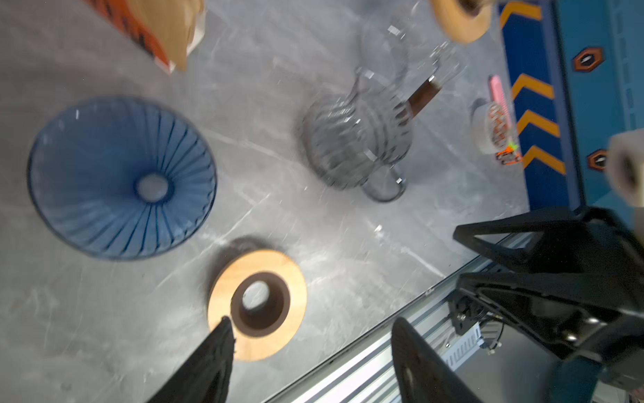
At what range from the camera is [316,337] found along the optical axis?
11.54 inches

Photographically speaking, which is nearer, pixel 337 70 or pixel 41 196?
pixel 41 196

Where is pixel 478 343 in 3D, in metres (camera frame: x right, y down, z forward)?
(0.296, 0.251, 0.459)

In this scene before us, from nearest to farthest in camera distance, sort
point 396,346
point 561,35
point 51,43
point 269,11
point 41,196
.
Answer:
point 396,346
point 41,196
point 51,43
point 269,11
point 561,35

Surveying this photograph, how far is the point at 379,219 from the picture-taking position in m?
0.347

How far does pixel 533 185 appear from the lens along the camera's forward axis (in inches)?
24.36

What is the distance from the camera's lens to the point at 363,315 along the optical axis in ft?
1.078

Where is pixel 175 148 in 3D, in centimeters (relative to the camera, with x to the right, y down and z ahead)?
(-10.8, -3.6, 16.7)

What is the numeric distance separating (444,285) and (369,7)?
17.22 inches

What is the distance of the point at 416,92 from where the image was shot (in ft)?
0.975

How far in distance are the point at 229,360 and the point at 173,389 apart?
0.092ft

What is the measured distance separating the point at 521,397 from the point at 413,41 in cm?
72.0

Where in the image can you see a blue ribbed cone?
(121, 178)

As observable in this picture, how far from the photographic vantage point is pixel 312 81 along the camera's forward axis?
298 millimetres

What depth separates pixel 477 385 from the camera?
45.5 cm

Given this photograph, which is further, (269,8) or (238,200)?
(269,8)

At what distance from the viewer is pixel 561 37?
1.706 feet

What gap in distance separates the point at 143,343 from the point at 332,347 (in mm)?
206
